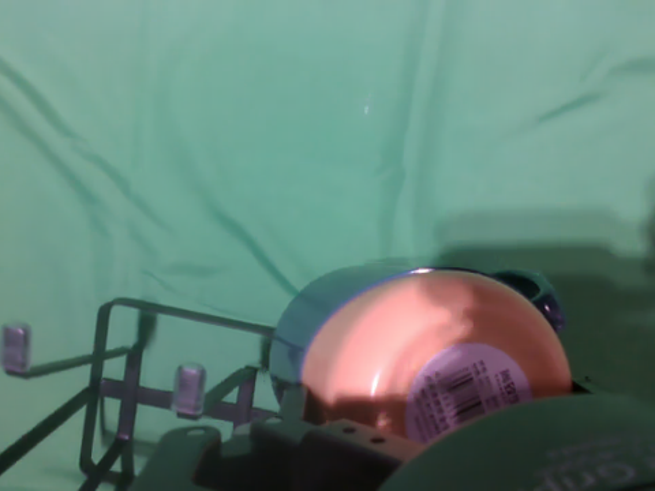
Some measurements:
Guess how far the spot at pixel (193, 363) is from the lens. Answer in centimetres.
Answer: around 40.0 cm
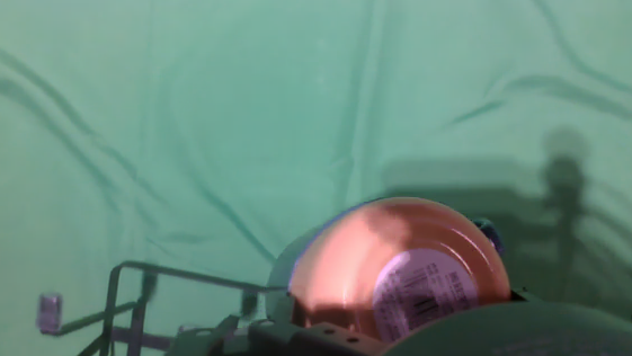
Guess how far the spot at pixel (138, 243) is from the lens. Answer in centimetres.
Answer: around 41.0 cm
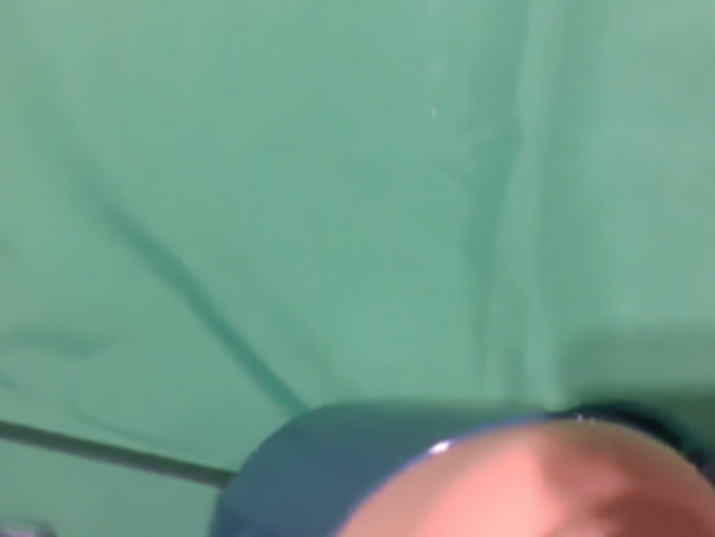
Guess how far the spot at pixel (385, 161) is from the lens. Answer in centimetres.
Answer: around 32.4 cm
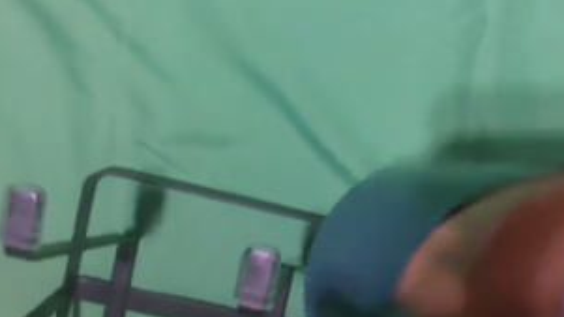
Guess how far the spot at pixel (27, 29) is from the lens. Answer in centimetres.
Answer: around 42.4 cm
